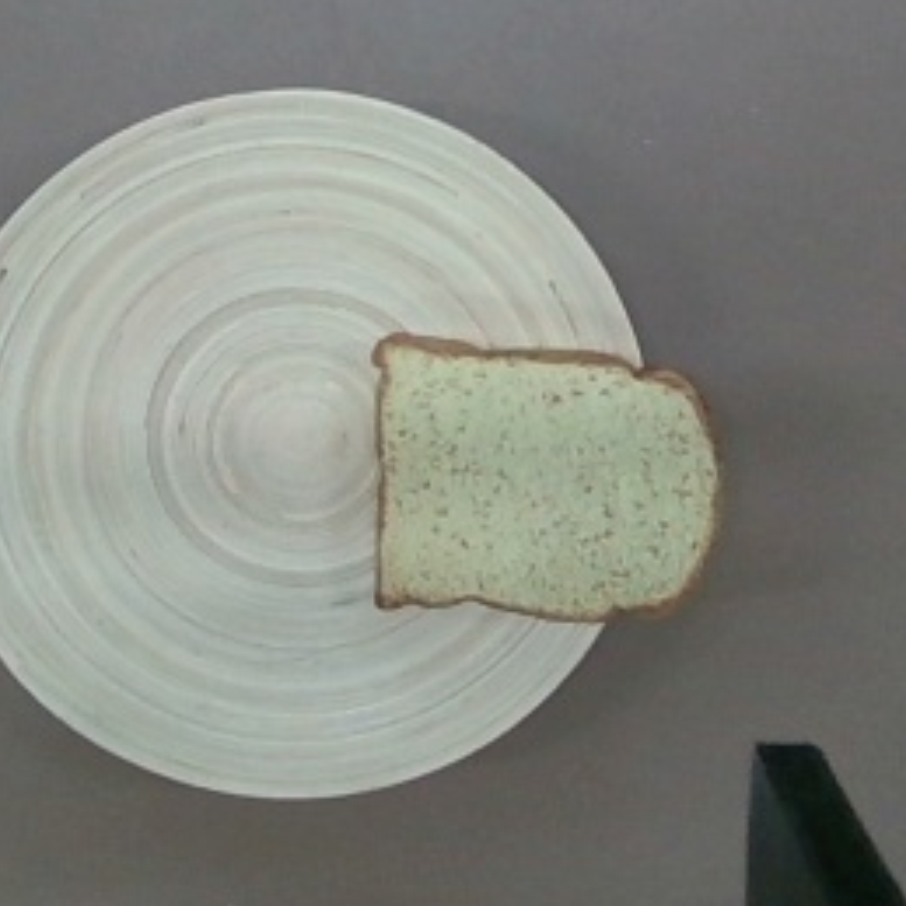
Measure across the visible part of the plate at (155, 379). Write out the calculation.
True size ≈ 29.7 cm
Edges: (221, 787), (326, 92)
Size in the image = √((326 − 221)² + (787 − 92)²) = 703 px
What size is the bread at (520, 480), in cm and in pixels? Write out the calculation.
True size ≈ 13.9 cm
Edges: (381, 470), (719, 495)
Size in the image = √((719 − 381)² + (495 − 470)²) = 339 px
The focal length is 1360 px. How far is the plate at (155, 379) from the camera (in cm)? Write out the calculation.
Depth = focal length × true size / size in the image = 1360 × 29.7 / 703 = 57.5 cm
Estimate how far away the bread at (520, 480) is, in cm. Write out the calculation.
Depth = focal length × true size / size in the image = 1360 × 13.9 / 339 = 55.8 cm
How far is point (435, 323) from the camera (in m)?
0.576
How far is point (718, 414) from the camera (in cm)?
59.7
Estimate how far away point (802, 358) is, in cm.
59.4
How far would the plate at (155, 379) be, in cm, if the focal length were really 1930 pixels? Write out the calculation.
Depth = focal length × true size / size in the image = 1930 × 29.7 / 703 = 81.5 cm
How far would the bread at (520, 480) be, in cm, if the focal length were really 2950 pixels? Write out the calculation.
Depth = focal length × true size / size in the image = 2950 × 13.9 / 339 = 121.0 cm
